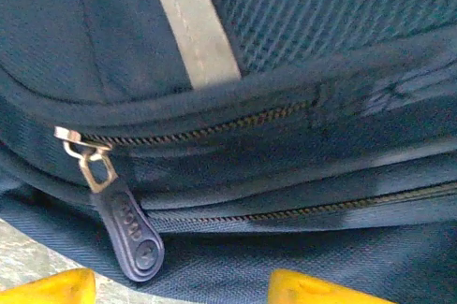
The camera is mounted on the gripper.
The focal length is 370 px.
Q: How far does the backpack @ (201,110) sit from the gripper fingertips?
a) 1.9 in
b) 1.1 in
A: a)
